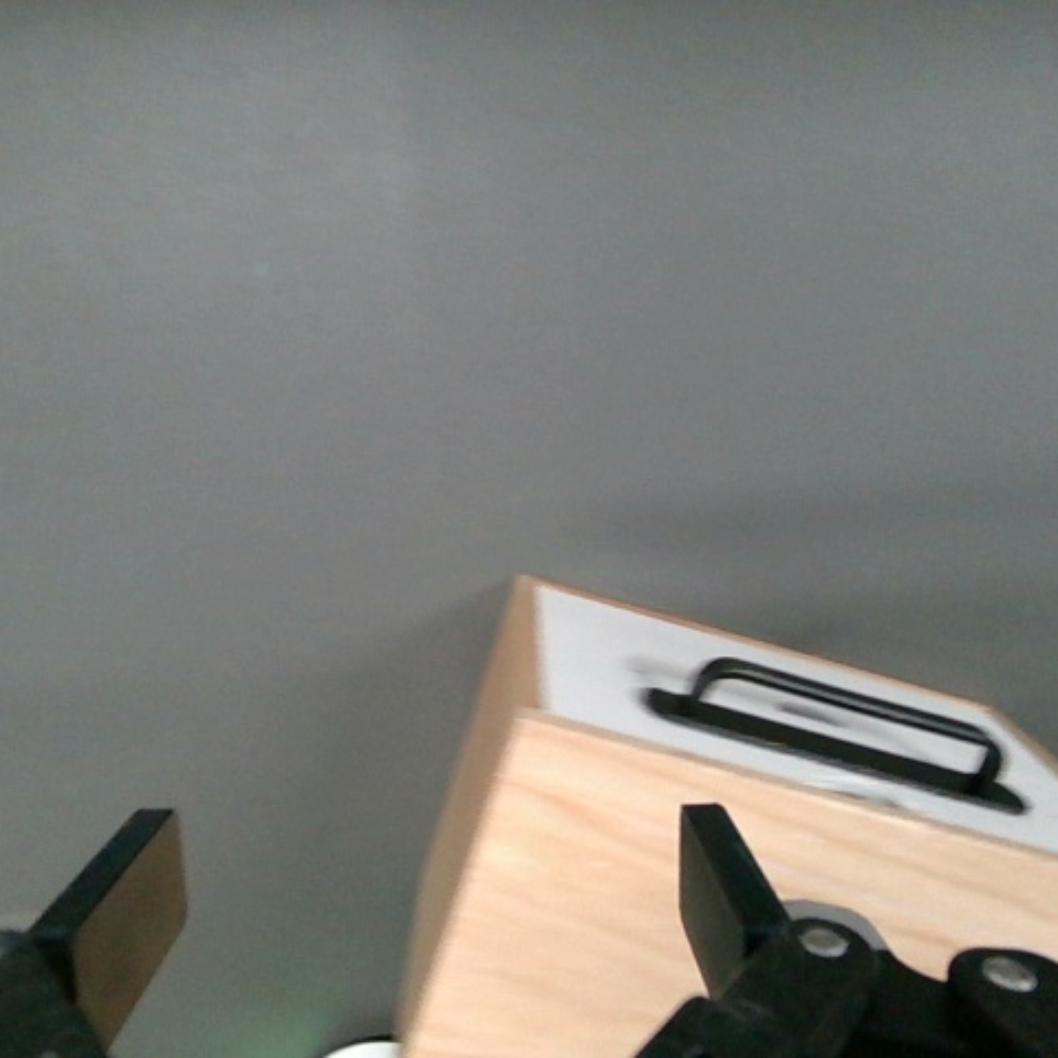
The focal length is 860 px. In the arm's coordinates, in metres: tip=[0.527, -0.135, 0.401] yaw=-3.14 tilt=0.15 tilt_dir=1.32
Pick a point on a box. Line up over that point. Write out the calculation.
Box: pixel (552, 953)
Where the gripper would land: (496, 485)
Gap right in the image ≈ 0.030 m
Gap up in the image ≈ -0.191 m
Image right, in the arm's axes = (cos(yaw), sin(yaw)) = (cos(-3.14), sin(-3.14)) = (-1.000, -0.002)
Image up, in the arm's axes = (-sin(yaw), cos(yaw)) = (0.002, -1.000)
Move = gap right * image right + gap up * image up = 0.030 * (-1.000, -0.002) + (-0.191) * (0.002, -1.000) = (-0.030, 0.191) m
New position = tip + move = (0.527, -0.135) + (-0.030, 0.191) = (0.497, 0.056) m
Length of the move = sqrt((-0.030)^2 + 0.191^2) = 0.193 m
Lined up already (within 0.02 m)? 0.193 >= 0.02, so no
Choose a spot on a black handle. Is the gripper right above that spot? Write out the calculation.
Black handle: pixel (688, 706)
Where the gripper would land: (496, 485)
Gap right in the image ≈ 0.099 m
Gap up in the image ≈ -0.084 m
Image right, in the arm's axes = (cos(yaw), sin(yaw)) = (cos(-3.14), sin(-3.14)) = (-1.000, -0.002)
Image up, in the arm's axes = (-sin(yaw), cos(yaw)) = (0.002, -1.000)
Move = gap right * image right + gap up * image up = 0.099 * (-1.000, -0.002) + (-0.084) * (0.002, -1.000) = (-0.099, 0.084) m
New position = tip + move = (0.527, -0.135) + (-0.099, 0.084) = (0.428, -0.051) m
Length of the move = sqrt((-0.099)^2 + 0.084^2) = 0.130 m
Lined up (within 0.02 m)? 0.130 >= 0.02, so no
